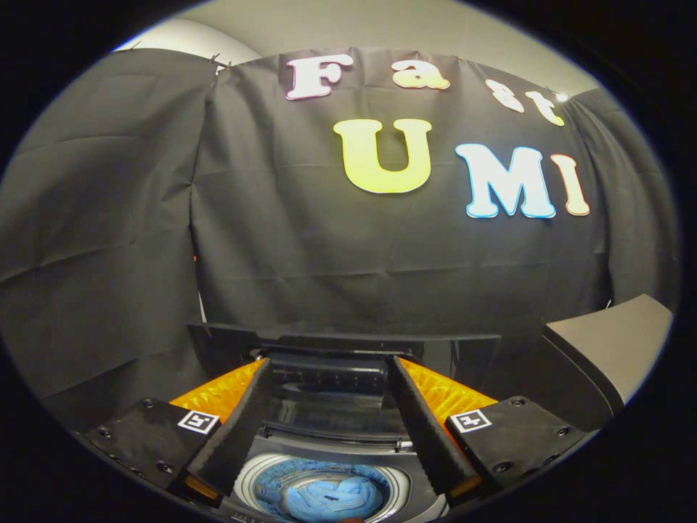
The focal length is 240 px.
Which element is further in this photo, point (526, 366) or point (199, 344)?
point (526, 366)

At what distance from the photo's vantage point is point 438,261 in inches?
28.45

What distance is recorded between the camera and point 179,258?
0.560m

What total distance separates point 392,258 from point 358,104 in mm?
642

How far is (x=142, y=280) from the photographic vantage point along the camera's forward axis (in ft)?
1.466

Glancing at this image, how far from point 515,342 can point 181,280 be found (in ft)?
3.811

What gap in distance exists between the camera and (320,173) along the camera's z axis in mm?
710

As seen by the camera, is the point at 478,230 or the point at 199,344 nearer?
the point at 199,344

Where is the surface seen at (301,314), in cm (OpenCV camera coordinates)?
(-15.1, 19.8, 74.3)

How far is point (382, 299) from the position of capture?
752 mm

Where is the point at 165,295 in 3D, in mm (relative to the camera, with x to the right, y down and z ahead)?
(-500, 100, 503)

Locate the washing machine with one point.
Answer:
(418, 494)

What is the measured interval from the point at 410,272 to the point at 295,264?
0.363 meters

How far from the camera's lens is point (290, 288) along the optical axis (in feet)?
2.401

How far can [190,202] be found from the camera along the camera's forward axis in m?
0.609

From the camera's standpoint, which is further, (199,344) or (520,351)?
(520,351)

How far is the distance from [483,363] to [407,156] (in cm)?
72.0

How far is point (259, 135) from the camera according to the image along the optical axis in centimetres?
66.1
